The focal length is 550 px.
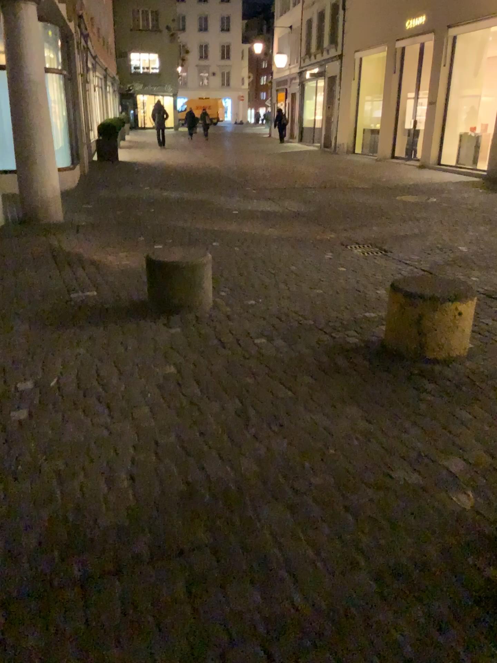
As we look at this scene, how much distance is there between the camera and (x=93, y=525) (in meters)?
1.89

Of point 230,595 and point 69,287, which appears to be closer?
point 230,595

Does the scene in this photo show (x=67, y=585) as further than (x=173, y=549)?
No

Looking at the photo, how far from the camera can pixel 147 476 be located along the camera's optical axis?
7.06 ft

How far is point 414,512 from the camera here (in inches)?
76.8

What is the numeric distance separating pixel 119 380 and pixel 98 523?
3.76 feet

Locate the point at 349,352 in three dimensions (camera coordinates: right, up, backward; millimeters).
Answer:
(626, -172, -3381)

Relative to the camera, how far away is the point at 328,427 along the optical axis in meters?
2.51

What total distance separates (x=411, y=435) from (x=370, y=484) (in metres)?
0.46

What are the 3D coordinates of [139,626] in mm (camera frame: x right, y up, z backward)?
(-293, -823, -1499)

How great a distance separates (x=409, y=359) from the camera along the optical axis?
328 cm

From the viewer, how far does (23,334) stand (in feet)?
11.9

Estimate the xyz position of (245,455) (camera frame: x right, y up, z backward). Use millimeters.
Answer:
(-6, -545, -2281)

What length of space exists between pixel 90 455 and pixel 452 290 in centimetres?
224

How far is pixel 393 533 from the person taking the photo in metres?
1.85

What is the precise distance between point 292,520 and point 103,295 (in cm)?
296

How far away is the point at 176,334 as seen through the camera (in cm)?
361

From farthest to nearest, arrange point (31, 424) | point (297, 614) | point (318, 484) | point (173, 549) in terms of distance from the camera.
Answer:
1. point (31, 424)
2. point (318, 484)
3. point (173, 549)
4. point (297, 614)

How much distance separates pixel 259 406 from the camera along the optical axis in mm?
2695

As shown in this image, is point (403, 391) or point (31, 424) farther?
point (403, 391)

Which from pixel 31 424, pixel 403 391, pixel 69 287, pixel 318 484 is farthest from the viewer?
pixel 69 287

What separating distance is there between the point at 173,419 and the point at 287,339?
3.97 ft

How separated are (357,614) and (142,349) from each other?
216 centimetres
